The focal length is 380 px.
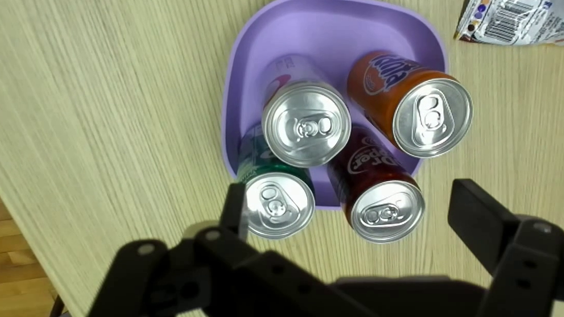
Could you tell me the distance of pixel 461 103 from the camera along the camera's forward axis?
0.24 meters

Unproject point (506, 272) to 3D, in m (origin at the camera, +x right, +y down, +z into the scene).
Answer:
(0.053, 0.027, 0.090)

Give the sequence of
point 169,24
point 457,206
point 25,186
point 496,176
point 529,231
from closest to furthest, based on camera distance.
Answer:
1. point 529,231
2. point 457,206
3. point 169,24
4. point 25,186
5. point 496,176

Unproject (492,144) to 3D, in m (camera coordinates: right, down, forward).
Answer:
(0.207, -0.014, 0.376)

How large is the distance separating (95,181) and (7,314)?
1.42 metres

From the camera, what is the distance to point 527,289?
8.3cm

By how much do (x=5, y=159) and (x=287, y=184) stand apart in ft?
0.89

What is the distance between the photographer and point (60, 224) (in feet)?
1.22

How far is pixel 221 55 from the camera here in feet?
1.04

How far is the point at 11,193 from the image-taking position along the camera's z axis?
0.35 m

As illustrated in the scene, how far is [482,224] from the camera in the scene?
135mm

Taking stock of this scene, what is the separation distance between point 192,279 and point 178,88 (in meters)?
0.24

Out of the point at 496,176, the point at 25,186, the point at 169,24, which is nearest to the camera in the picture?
the point at 169,24

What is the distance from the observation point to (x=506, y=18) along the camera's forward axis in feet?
1.01

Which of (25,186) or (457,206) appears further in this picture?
(25,186)

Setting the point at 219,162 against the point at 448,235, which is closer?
the point at 219,162

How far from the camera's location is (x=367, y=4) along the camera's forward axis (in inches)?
11.54

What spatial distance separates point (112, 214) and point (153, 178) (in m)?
0.06

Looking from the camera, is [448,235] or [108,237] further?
[448,235]

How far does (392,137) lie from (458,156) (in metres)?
0.17

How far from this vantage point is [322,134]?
8.97 inches

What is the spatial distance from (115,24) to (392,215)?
26.0 centimetres

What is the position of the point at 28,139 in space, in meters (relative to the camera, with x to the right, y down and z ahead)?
(-0.226, -0.017, 0.334)
